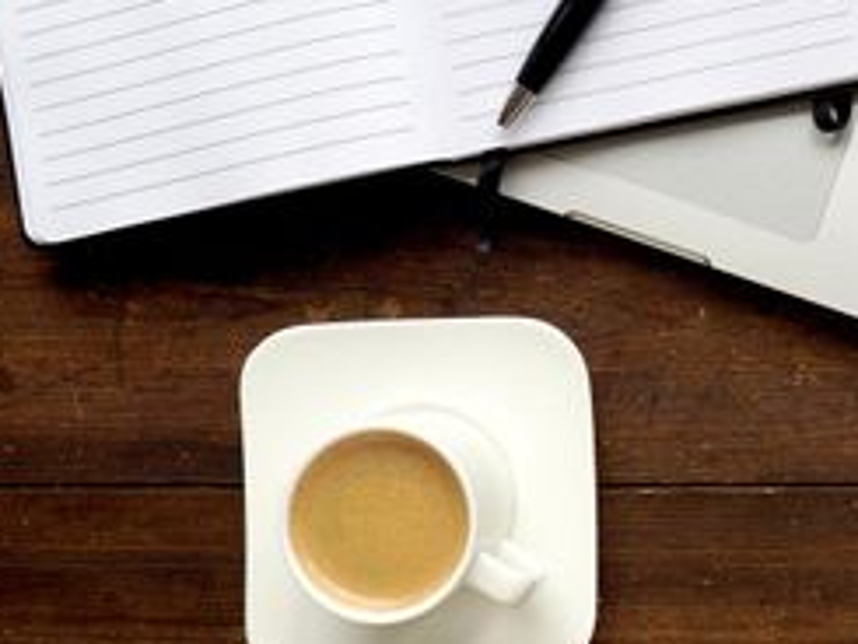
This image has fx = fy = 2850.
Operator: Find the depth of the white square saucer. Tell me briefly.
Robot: Looks like 0.921 meters.
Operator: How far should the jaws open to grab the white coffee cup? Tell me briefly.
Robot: 0.066 meters
